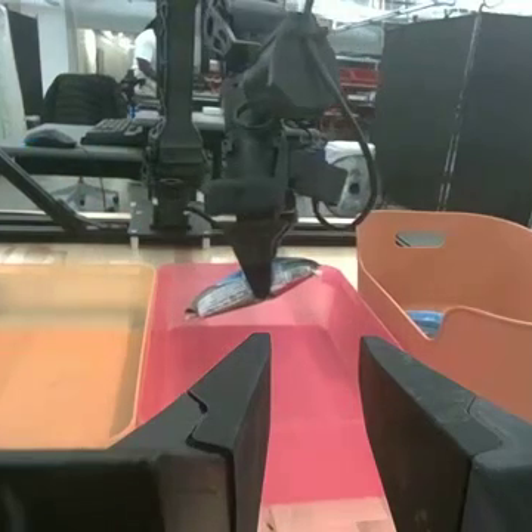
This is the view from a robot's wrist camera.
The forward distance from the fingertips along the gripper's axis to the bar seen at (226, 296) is 0.32 metres.
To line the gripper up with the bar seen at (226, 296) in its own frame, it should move 0.05 metres left and 0.13 metres down.
